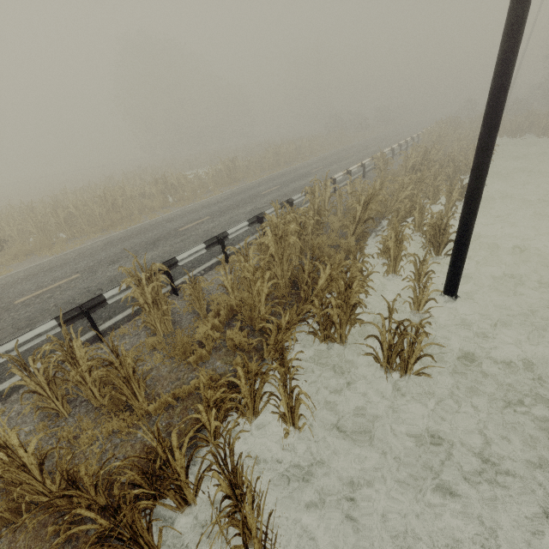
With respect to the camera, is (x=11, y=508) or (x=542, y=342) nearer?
(x=11, y=508)

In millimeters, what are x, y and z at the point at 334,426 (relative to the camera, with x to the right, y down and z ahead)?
(972, 2446, 4410)

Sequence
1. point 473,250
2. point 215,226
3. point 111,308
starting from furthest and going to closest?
point 215,226
point 473,250
point 111,308

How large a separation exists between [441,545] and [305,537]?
5.01ft

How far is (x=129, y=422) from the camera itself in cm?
423

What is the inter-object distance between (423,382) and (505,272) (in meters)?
5.09

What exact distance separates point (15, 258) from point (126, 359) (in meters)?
12.4

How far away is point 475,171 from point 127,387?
22.9ft

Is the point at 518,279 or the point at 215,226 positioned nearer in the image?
the point at 518,279

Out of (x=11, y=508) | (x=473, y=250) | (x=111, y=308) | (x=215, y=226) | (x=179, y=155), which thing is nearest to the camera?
(x=11, y=508)

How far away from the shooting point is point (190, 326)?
6.23m

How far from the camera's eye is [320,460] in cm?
401

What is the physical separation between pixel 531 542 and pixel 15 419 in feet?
24.5

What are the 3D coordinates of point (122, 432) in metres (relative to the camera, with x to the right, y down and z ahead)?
(-2.31, 2.41, 4.17)

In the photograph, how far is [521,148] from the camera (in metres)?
21.4

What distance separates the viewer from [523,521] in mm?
3193

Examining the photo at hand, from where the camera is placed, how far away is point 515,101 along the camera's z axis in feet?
106

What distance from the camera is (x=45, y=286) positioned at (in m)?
8.58

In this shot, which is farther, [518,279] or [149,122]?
[149,122]

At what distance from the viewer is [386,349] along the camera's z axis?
4.64 m

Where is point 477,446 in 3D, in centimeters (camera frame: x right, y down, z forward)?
(290, 246, 393)

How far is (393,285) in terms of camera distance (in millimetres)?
7648
